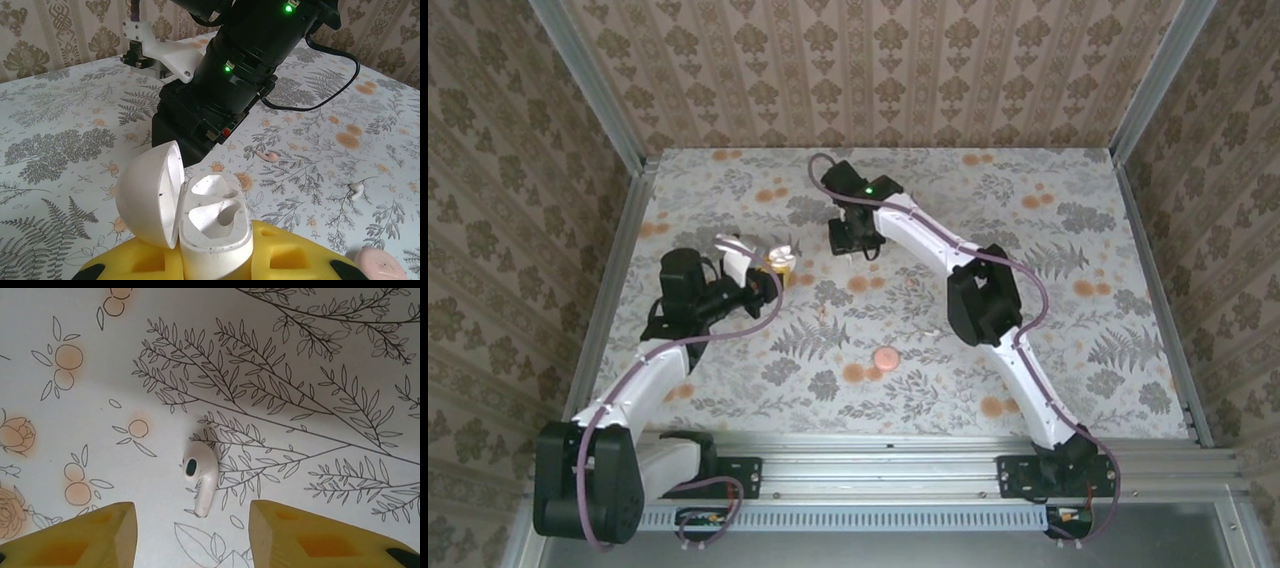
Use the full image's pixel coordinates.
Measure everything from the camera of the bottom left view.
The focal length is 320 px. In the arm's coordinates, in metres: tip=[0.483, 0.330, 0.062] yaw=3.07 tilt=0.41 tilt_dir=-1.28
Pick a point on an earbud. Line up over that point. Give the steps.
Earbud: at (201, 476)
Spot straight below the gripper: (206, 475)
Offset right in the image ~ -0.002 m
Offset up in the image ~ -0.001 m
Image right, in the arm's axes = (cos(yaw), sin(yaw)) = (cos(3.07), sin(3.07)) = (-0.997, 0.072)
Image up, in the arm's axes = (-sin(yaw), cos(yaw)) = (-0.072, -0.997)
Move = offset right * image right + offset up * image up = -0.002 * (-0.997, 0.072) + (-0.001) * (-0.072, -0.997) = (0.002, 0.001) m
New position = tip + move = (0.483, 0.330) + (0.002, 0.001) = (0.485, 0.331) m
Length of the move = sqrt(0.002**2 + 0.001**2) = 0.002 m
Lined up before moving (within 0.02 m)? 0.002 < 0.02, so yes
